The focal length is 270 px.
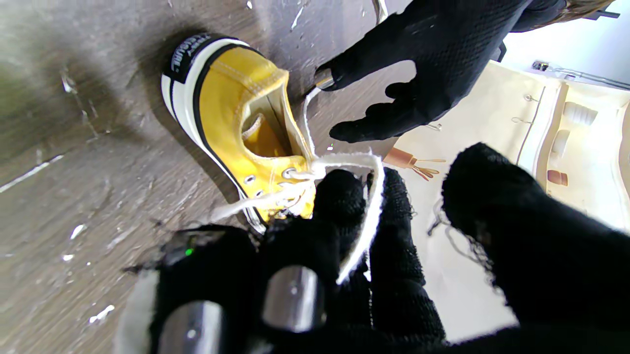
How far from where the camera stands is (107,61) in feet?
0.386

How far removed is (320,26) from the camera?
270 mm

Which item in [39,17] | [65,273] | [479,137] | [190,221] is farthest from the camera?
[479,137]

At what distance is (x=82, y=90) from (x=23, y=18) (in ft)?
0.094

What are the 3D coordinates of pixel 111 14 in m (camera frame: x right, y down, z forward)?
(-0.085, -0.071, 0.113)

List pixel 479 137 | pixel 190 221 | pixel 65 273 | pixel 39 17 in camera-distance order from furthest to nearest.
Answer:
pixel 479 137 > pixel 190 221 > pixel 65 273 > pixel 39 17

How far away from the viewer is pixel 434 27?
0.142 m

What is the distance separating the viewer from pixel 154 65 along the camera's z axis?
136 mm

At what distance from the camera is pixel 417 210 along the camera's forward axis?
0.618 m

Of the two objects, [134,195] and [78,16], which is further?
[134,195]

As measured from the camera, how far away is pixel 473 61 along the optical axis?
0.480ft

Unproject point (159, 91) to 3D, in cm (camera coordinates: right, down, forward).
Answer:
(-8.2, -4.8, 14.3)

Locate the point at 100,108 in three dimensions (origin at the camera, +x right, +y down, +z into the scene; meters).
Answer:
(-0.096, -0.033, 0.121)

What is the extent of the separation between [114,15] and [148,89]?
34 mm

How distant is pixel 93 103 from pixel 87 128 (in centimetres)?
1.1

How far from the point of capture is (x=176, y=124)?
0.526 feet

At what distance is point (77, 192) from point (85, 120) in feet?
0.112

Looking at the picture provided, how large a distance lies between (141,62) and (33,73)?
0.043 metres

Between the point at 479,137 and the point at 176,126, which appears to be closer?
the point at 176,126

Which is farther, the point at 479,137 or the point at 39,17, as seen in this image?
the point at 479,137

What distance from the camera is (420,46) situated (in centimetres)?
15.1

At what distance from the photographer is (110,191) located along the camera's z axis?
0.138 metres

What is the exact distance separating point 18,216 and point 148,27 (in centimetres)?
10.0
